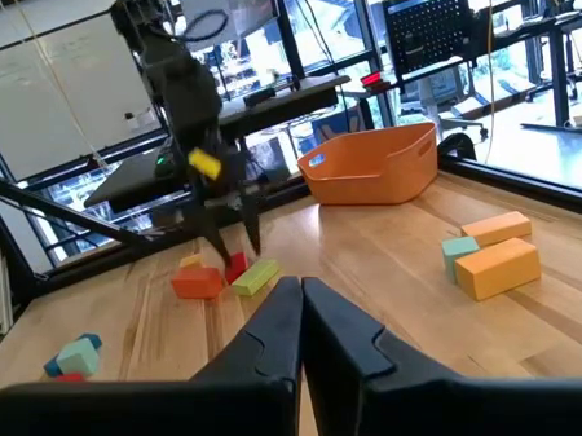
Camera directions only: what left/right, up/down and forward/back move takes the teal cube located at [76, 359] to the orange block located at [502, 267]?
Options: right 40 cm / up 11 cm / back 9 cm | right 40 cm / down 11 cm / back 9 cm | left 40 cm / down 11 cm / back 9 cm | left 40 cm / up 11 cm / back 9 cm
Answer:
right 40 cm / up 11 cm / back 9 cm
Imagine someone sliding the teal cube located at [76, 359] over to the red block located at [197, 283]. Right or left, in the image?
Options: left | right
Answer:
right
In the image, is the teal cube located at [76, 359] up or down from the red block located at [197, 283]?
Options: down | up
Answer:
down
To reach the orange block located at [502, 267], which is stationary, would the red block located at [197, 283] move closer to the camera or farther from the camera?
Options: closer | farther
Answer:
closer
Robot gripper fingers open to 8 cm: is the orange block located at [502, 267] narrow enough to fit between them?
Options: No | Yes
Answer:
Yes
